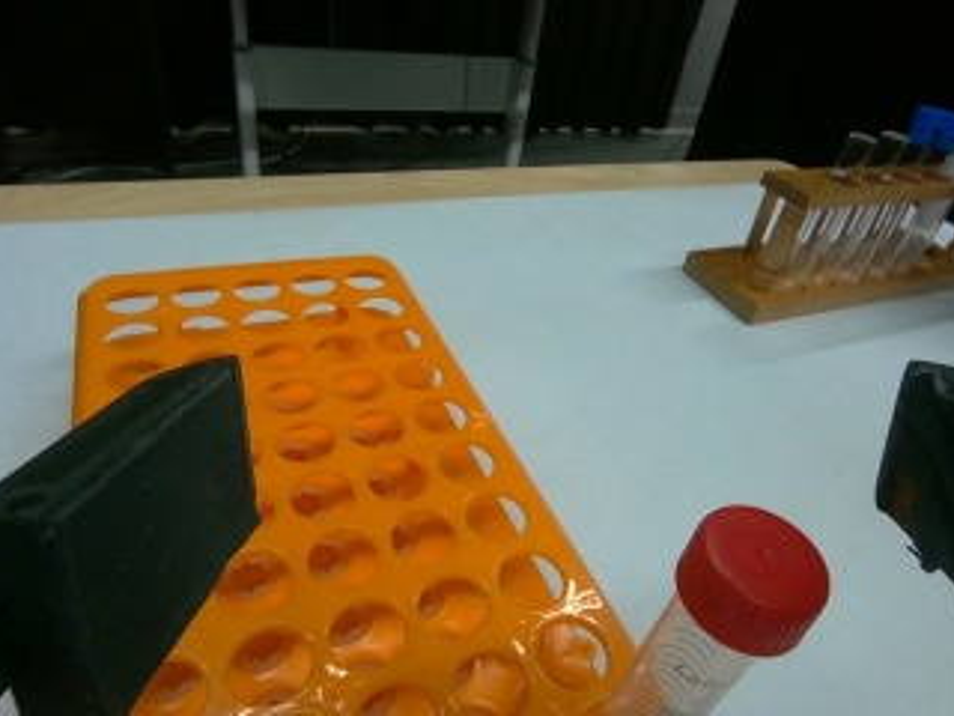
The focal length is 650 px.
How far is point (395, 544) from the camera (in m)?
0.182
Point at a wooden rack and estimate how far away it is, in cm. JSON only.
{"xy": [737, 272], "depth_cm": 41.8}
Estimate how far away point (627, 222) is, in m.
0.489
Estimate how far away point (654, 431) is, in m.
0.305
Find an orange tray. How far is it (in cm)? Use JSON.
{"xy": [403, 604], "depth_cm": 16.2}
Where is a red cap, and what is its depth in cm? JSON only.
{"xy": [752, 574], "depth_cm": 9.5}
